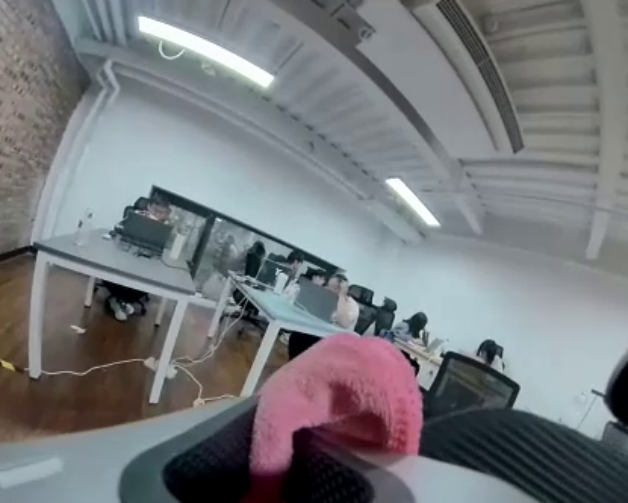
1. Checking: how far is pixel (462, 209) from my camera right now (feet)?
approx. 9.9 feet
2. camera to pixel (248, 103) distance pls
Give it in feet.
approx. 8.0 feet
3. Report the depth value at pixel (251, 347). Give it in feet.
approx. 7.7 feet
4. 2 feet — is pixel (273, 303) closer than that to the camera?
no
5. Camera-to-pixel (68, 391) range (feet)?
approx. 2.0 feet
6. Let me know the depth of pixel (245, 153). Give it in feet.
approx. 10.2 feet
7. Tell me how far into the scene pixel (332, 105) sits, measured from the camera. Give it in feet.
approx. 8.6 feet
